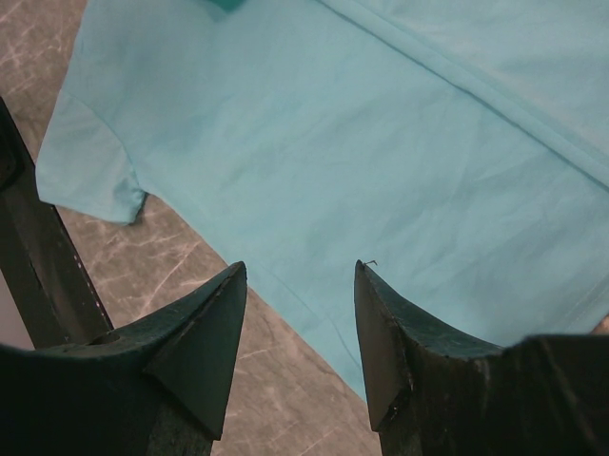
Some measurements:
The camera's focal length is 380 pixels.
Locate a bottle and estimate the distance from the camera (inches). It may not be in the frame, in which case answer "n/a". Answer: n/a
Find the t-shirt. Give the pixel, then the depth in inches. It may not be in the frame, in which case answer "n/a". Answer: (x=333, y=143), 12.3 inches
